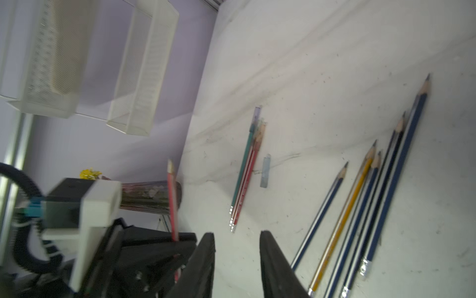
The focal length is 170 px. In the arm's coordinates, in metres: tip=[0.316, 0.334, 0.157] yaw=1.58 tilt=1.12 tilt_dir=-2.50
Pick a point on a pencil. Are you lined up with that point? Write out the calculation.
Pencil: at (336, 184)
Spot straight below the gripper: (339, 227)
Offset right in the image ≈ 0.004 m
Offset up in the image ≈ 0.043 m
Image right, in the arm's axes = (cos(yaw), sin(yaw)) = (cos(1.58), sin(1.58)) = (-0.009, 1.000)
Image up, in the arm's axes = (-sin(yaw), cos(yaw)) = (-1.000, -0.009)
Move = offset right * image right + offset up * image up = 0.004 * (-0.009, 1.000) + 0.043 * (-1.000, -0.009) = (-0.043, 0.004) m
New position = tip + move = (0.316, 0.334) + (-0.043, 0.004) = (0.273, 0.338) m
Length of the move = sqrt((-0.043)^2 + 0.004^2) = 0.043 m
Lined up (within 0.02 m)? 0.043 >= 0.02, so no
